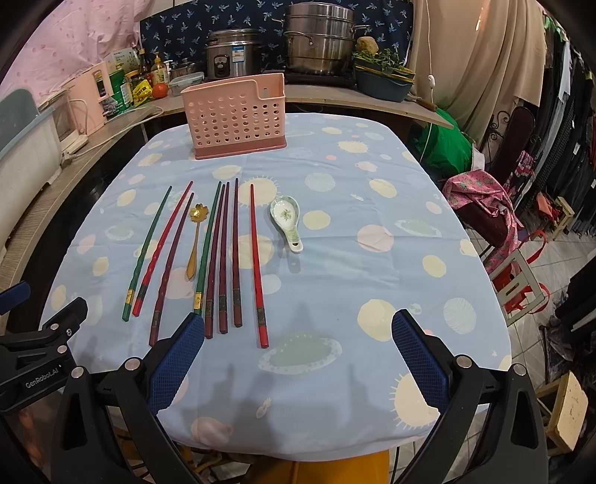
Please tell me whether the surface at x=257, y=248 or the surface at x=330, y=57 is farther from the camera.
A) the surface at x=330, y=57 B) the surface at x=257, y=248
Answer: A) the surface at x=330, y=57
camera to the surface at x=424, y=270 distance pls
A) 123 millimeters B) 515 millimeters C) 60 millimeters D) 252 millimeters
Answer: D) 252 millimeters
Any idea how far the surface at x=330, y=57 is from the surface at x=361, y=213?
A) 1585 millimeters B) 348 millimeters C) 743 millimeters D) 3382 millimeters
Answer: C) 743 millimeters
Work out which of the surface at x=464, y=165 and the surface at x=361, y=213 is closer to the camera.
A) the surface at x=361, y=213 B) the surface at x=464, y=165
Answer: A) the surface at x=361, y=213
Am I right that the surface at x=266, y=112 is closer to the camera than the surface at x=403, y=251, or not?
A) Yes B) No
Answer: B) No
